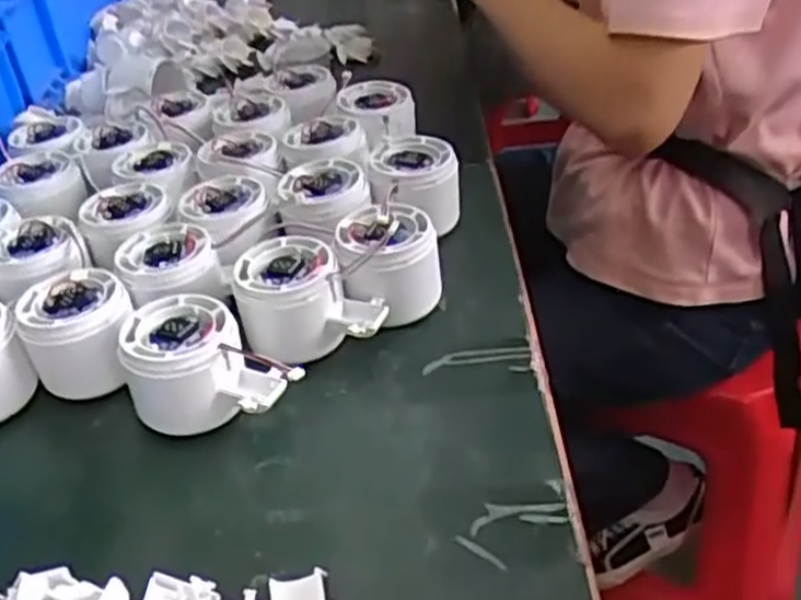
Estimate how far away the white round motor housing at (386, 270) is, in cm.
48.3
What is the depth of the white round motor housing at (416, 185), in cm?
54.7
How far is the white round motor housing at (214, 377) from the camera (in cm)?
42.5
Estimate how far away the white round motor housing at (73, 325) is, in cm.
45.9
